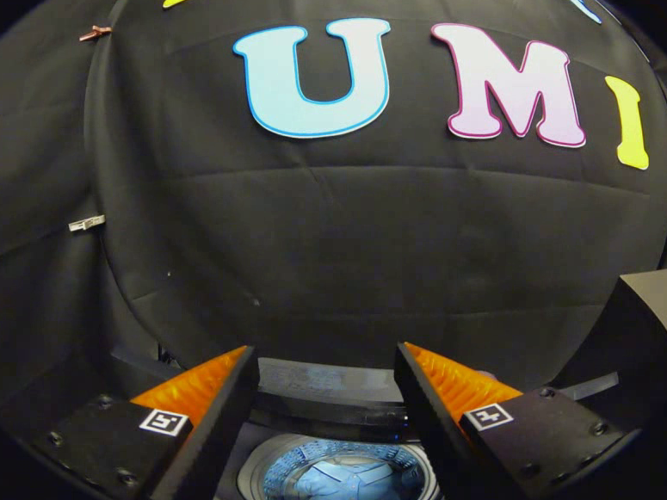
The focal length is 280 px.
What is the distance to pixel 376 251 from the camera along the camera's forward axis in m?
0.565

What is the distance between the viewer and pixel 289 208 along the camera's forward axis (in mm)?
551

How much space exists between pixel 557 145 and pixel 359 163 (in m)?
0.433

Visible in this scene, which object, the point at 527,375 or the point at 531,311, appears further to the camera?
the point at 527,375

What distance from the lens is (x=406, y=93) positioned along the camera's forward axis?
43.6 centimetres

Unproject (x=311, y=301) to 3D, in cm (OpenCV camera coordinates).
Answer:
(-5.0, 13.4, 62.7)

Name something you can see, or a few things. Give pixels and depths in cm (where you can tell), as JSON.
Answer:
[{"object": "clothes", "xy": [340, 493]}, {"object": "lid", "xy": [639, 336]}, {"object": "washer", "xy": [319, 386]}, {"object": "black cloth wall", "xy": [370, 248], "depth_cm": 56.3}]

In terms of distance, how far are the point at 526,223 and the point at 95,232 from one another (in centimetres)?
103.2

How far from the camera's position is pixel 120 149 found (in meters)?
0.515

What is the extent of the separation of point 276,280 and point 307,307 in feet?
0.329

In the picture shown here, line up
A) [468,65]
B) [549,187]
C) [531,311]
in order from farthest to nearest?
[531,311] → [549,187] → [468,65]

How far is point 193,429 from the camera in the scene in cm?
6.9

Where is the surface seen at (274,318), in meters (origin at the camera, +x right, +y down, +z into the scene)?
(-0.144, 0.194, 0.661)

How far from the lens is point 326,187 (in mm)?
527

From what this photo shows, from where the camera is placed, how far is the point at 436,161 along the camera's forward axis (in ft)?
1.581

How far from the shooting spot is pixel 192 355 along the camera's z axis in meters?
0.768

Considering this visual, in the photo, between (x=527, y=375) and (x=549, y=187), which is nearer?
(x=549, y=187)

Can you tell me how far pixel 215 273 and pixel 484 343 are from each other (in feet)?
2.302
